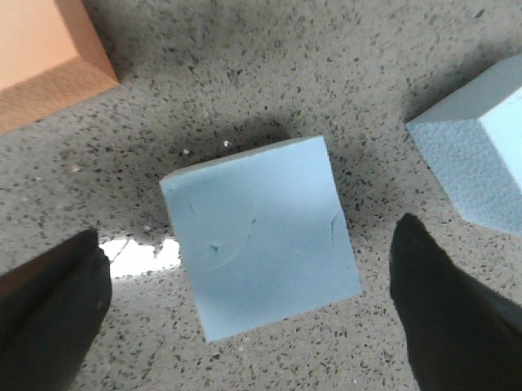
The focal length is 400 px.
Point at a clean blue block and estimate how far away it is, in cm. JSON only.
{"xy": [258, 217], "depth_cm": 13.8}
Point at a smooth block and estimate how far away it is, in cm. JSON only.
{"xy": [468, 136], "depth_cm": 15.8}
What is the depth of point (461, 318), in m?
0.075
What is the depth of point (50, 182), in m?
0.186
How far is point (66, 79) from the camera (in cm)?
14.5
